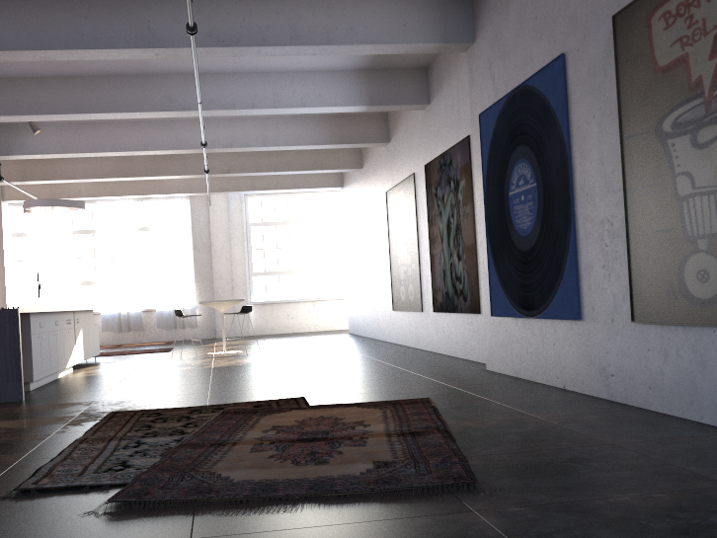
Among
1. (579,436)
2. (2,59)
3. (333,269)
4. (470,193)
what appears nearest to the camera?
(579,436)

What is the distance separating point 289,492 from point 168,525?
62 centimetres

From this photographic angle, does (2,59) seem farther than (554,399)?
Yes

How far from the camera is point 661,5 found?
5.44 meters

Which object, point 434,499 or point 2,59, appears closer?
point 434,499

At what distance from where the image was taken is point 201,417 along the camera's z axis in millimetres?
6700

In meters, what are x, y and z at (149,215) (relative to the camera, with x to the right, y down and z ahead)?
(-5.45, -1.39, 22.78)

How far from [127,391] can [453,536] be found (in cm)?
686

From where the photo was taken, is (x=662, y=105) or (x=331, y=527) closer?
(x=331, y=527)

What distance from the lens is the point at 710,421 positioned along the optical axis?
5.13 meters

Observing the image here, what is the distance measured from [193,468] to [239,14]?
568 cm

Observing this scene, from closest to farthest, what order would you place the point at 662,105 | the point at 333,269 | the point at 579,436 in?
the point at 579,436, the point at 662,105, the point at 333,269

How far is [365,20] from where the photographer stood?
9104 mm

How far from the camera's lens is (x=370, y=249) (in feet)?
57.2

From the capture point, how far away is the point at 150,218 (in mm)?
22779

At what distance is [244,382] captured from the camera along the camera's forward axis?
9.59 metres

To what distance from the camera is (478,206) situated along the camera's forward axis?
9.42m

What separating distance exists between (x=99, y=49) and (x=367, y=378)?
430 cm

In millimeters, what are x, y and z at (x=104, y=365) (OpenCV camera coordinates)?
(-4094, 1558, 14003)

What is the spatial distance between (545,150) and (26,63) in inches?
265

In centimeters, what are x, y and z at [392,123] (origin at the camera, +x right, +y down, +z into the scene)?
(57, -243, 1471)

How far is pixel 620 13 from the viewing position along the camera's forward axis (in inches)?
235

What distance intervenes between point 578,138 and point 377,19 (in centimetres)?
320
